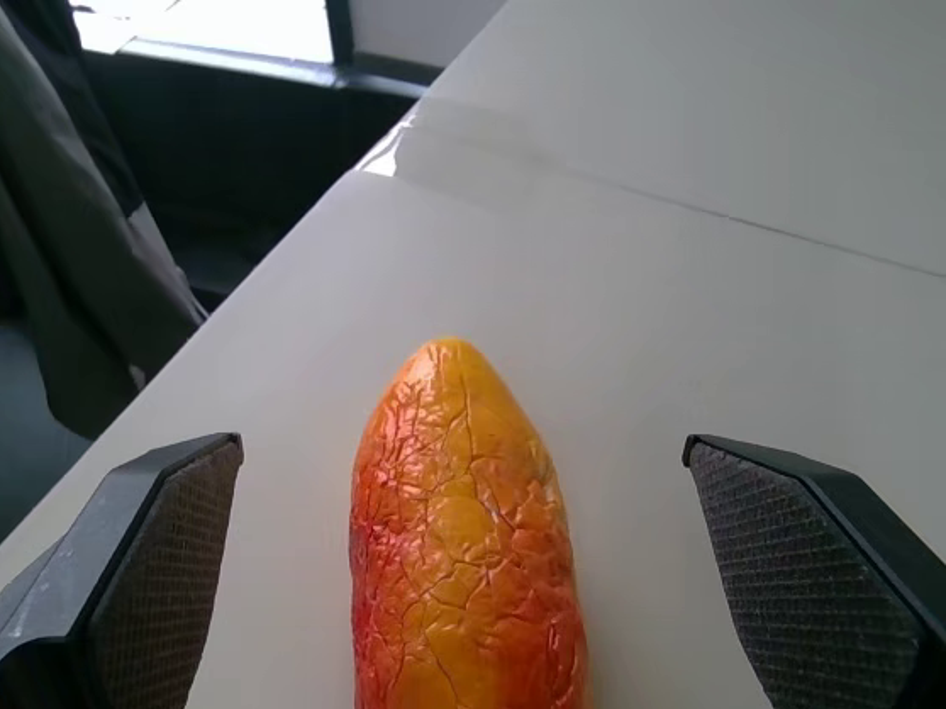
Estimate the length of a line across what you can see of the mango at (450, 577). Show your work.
True size ≈ 4.4 cm
Endpoints: (351, 582), (573, 573)
Apparent size = sqrt((573 - 351)^2 + (582 - 573)^2) = 222 px
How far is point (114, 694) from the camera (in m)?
0.062
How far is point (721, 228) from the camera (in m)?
0.259
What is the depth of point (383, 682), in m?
0.115
